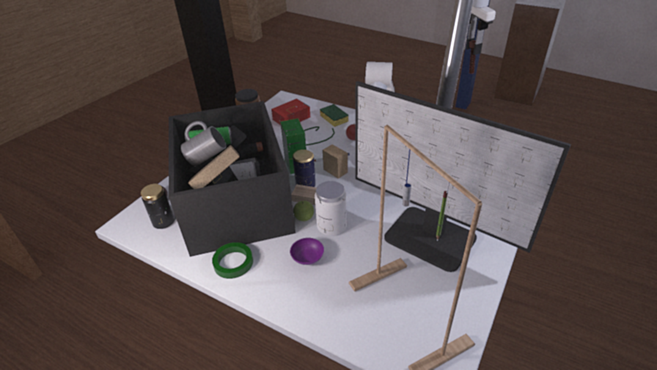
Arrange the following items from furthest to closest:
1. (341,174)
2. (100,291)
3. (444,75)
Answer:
(100,291), (341,174), (444,75)

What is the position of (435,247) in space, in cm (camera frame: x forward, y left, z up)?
(121.0, -29.1, -16.9)

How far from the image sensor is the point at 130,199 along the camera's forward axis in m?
2.677

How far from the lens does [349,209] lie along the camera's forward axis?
4.434ft

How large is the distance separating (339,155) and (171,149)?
50.9 cm

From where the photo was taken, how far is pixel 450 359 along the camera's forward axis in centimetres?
96.7

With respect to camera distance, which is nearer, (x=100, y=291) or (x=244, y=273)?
(x=244, y=273)

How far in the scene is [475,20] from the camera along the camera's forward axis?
4.288ft

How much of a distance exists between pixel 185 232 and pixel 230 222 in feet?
0.387

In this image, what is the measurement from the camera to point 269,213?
1.207 metres

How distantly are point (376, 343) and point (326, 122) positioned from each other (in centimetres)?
95.2

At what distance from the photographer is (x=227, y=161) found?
3.812 ft

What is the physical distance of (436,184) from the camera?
3.679ft

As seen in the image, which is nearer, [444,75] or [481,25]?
[444,75]

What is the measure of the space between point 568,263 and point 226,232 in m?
1.772

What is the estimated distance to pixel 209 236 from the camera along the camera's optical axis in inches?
47.18

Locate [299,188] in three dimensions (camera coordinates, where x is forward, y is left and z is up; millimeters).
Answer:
(1394, 91, -10)

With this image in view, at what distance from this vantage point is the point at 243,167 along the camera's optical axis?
135.6 centimetres

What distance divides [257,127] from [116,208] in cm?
155.8

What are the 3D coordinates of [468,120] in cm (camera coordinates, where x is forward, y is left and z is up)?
(96.7, -30.6, 14.0)

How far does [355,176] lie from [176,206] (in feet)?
1.645

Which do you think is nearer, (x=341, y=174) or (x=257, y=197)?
(x=257, y=197)

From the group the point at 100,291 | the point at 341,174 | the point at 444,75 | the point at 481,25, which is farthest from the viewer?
the point at 100,291
